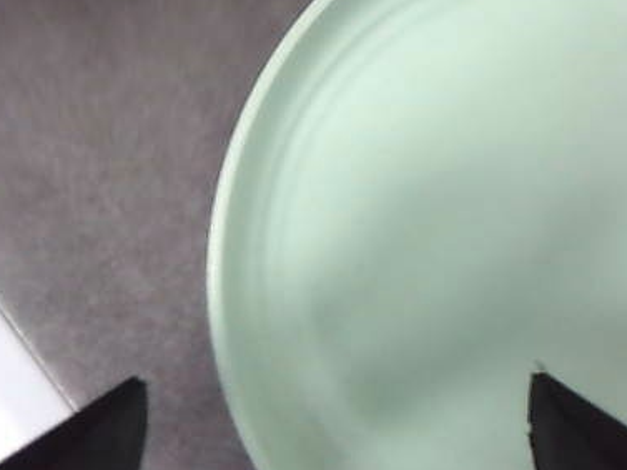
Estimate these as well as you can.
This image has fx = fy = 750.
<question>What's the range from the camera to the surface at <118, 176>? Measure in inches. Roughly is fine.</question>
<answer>about 8 in</answer>
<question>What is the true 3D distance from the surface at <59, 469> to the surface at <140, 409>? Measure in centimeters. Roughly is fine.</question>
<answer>about 3 cm</answer>
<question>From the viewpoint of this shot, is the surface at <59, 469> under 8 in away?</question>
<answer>yes</answer>
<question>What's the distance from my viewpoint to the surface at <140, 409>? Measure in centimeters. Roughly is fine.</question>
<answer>about 12 cm</answer>
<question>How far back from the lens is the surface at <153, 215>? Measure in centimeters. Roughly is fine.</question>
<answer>about 22 cm</answer>
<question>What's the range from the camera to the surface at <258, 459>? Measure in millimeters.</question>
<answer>about 199 mm</answer>
